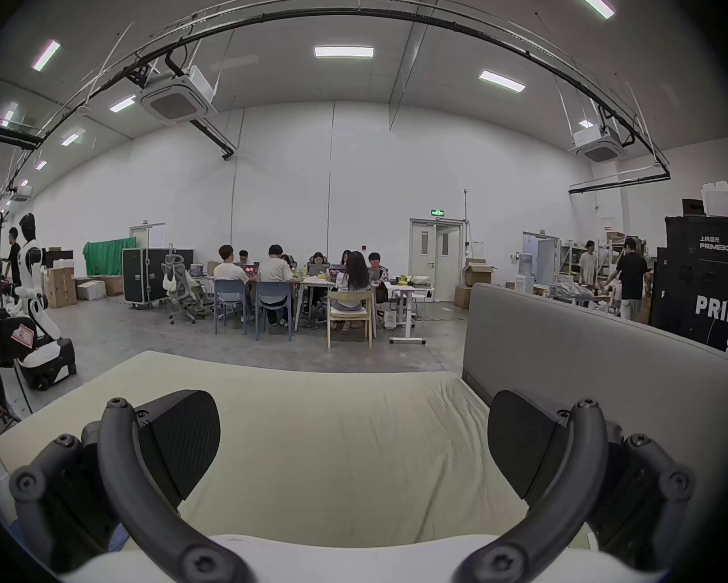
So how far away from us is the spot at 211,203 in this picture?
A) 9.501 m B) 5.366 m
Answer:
B)
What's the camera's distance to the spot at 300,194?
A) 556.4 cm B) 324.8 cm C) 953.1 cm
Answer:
A)
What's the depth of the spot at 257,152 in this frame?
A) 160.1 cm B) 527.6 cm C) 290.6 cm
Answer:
B)
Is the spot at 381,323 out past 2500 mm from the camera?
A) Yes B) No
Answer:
A)
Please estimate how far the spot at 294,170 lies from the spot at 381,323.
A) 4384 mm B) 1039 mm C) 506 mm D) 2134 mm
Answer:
A)
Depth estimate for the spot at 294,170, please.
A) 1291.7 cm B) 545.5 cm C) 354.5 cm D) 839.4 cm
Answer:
B)
